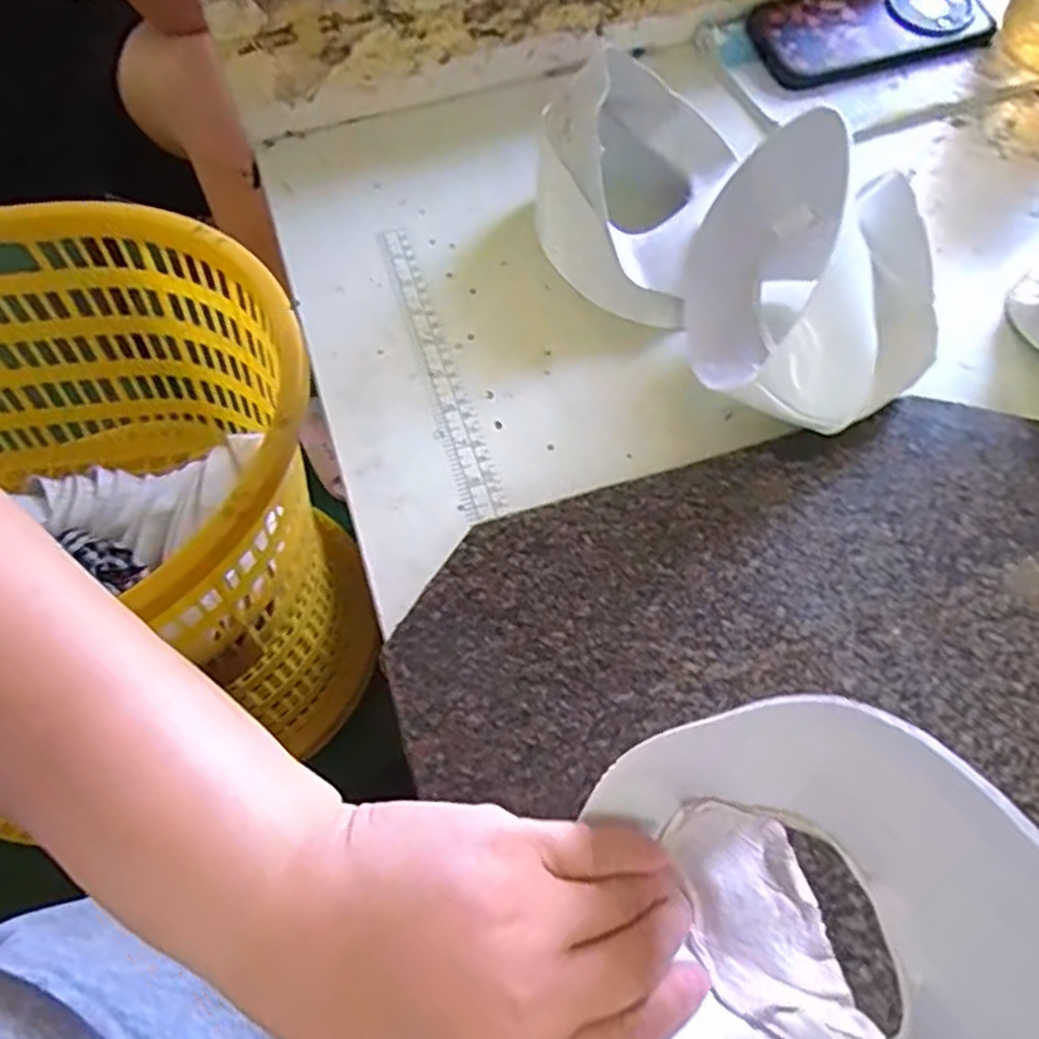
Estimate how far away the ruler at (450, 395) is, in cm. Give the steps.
Edges: (398, 228), (489, 520)
True span ~ 17.4 cm
Apparent span = sqrt((489 - 398)**2 + (520 - 228)**2) = 306 px
Focal length ~ 760 px
Depth = focal length * true span / apparent span = 760 * 17.4 / 306 = 43.2 cm
